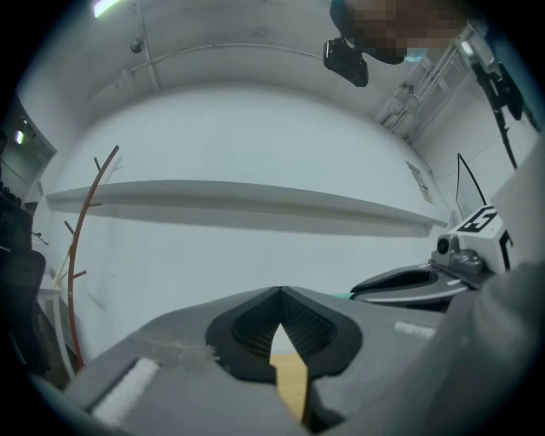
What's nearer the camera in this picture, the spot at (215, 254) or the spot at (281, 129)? the spot at (215, 254)
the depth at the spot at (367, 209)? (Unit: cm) 70.3 cm
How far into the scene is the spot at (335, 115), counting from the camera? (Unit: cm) 99.7 cm
